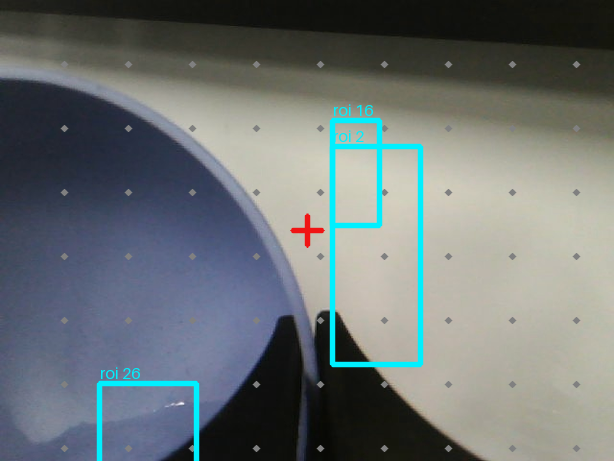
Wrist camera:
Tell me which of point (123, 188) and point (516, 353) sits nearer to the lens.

point (123, 188)

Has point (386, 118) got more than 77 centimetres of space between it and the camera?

no

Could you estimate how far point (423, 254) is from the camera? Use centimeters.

34.4 centimetres

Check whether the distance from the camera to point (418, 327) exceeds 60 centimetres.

no

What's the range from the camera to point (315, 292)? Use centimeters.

40.5 centimetres

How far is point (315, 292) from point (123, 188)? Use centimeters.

27.7 centimetres

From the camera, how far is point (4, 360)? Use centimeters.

14.9 centimetres

